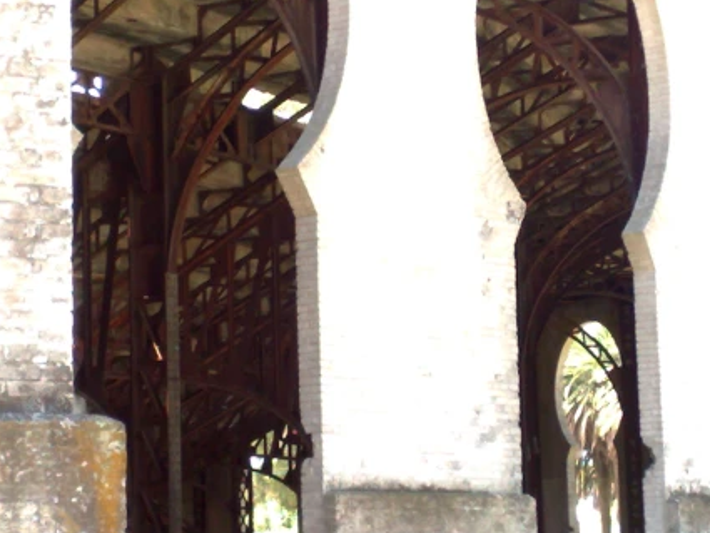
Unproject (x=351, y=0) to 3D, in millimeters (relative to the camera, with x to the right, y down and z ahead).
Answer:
(-25, -2007, 14771)

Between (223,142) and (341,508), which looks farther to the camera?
(223,142)

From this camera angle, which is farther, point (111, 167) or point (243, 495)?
point (243, 495)

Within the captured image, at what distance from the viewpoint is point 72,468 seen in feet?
35.8

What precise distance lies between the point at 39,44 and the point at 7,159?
0.73 meters

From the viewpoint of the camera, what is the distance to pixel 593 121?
109 ft

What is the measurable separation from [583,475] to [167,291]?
39.5 meters

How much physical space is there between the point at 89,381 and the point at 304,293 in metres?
11.7

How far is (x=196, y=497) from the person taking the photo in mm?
39912

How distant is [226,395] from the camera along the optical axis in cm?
3523

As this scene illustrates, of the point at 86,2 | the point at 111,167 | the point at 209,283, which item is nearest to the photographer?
the point at 86,2

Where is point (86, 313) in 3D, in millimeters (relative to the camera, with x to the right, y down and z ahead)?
(-3626, 630, 26258)

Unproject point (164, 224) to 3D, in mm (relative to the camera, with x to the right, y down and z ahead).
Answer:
(-2357, -517, 24128)

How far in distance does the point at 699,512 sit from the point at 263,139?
42.5 feet

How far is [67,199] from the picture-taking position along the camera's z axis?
451 inches

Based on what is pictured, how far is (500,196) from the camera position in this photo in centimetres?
1585

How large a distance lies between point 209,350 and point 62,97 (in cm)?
2219

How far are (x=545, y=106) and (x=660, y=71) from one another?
35.7 ft

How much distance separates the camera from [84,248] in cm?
2580

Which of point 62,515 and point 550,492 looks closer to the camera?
point 62,515

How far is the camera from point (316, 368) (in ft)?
46.2

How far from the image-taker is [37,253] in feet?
36.8

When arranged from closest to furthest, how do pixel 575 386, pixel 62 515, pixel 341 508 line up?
pixel 62 515
pixel 341 508
pixel 575 386
